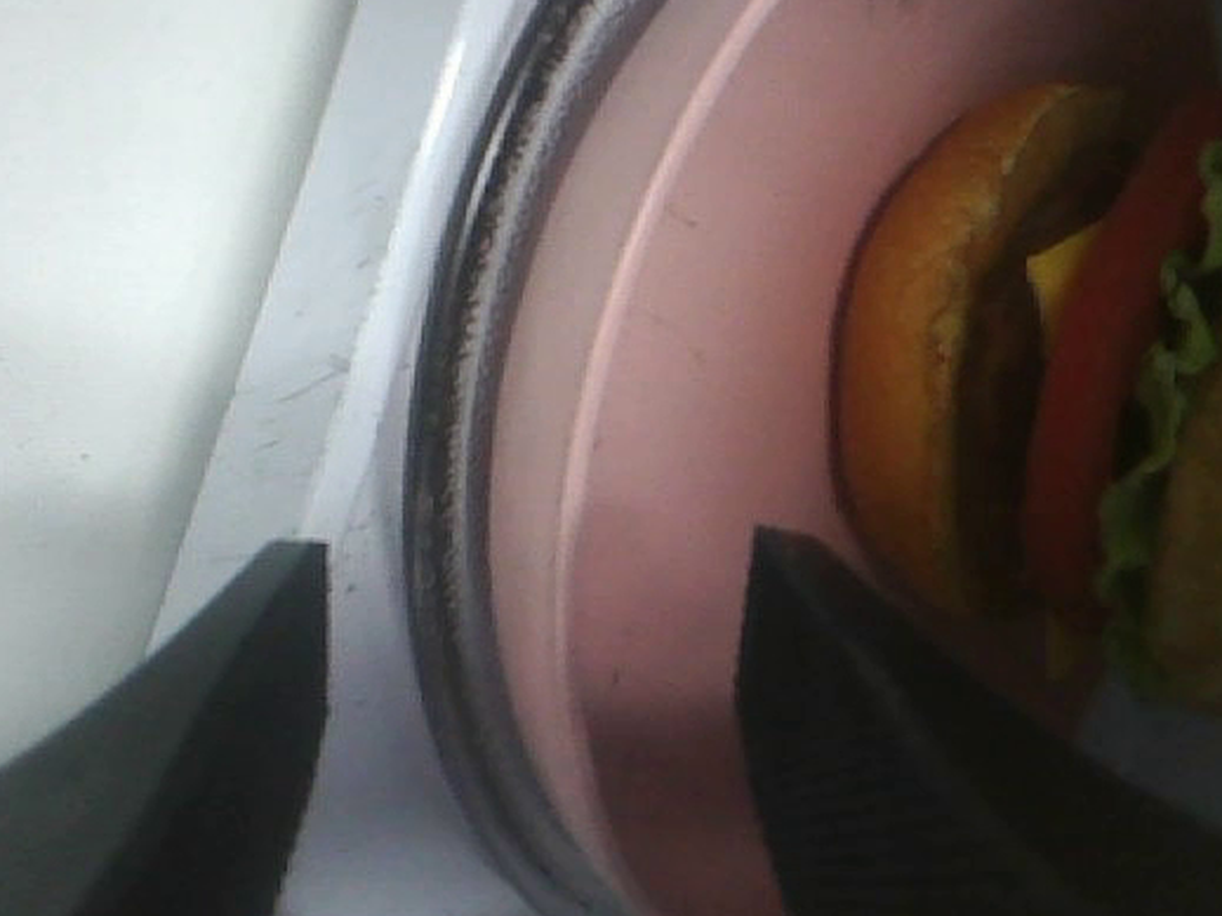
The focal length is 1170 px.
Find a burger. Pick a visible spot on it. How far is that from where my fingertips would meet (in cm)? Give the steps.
Where the fingertips would meet: at (539, 621), depth ≈ 12.0 cm
Burger: at (1063, 349), depth ≈ 18.6 cm
Forward = object depth - fingertip depth = 18.6 - 12.0 = 6.6 cm
Right of the fingertips ≈ 8.2 cm
Down from the fingertips ≈ -2.6 cm
Straight-line distance = √(forward² + right² + down²) = √(6.6² + 8.2² + (-2.6)²) = 10.8 cm
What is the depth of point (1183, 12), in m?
0.232
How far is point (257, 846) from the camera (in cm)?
9.4
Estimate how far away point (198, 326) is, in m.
0.195
